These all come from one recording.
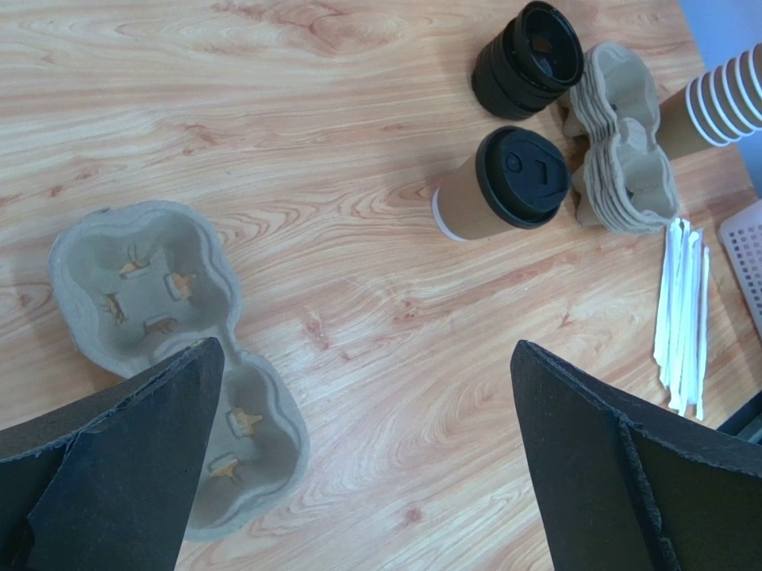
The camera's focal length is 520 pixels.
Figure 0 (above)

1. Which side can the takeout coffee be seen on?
right
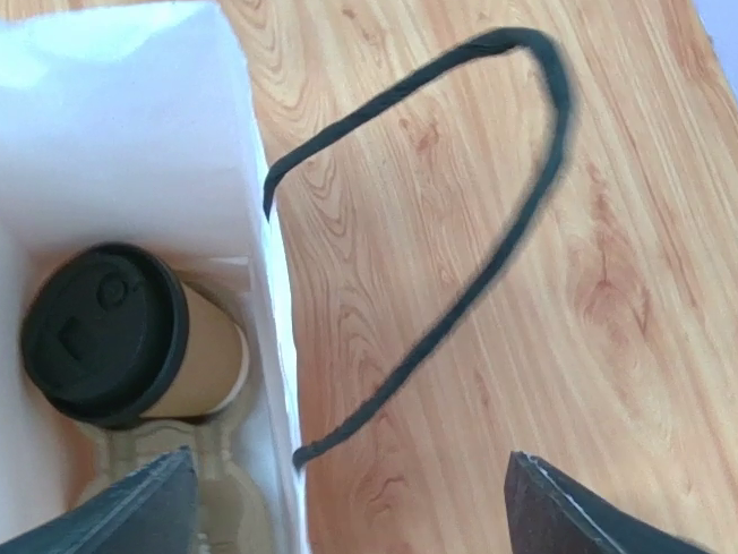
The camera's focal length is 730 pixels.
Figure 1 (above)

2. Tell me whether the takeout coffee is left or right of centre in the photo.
left
